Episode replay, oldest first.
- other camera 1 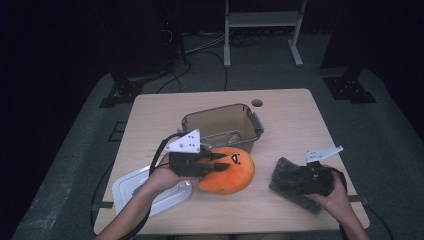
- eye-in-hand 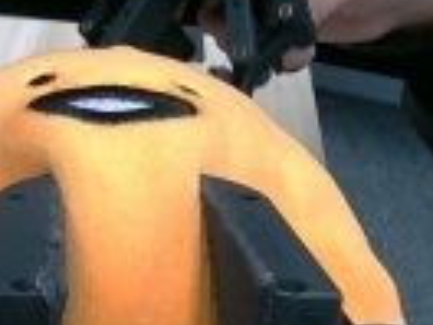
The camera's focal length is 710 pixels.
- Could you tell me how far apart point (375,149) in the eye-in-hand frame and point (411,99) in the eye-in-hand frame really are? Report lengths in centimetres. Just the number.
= 116
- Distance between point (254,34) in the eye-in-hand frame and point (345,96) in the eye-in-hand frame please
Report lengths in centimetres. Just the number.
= 144
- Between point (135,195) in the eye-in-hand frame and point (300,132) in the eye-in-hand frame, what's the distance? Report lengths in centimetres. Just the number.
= 38
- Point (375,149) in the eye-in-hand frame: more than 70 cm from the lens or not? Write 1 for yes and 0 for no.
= 1
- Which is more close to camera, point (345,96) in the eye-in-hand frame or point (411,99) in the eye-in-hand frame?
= point (411,99) in the eye-in-hand frame
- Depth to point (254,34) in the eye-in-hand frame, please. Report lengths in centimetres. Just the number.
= 29
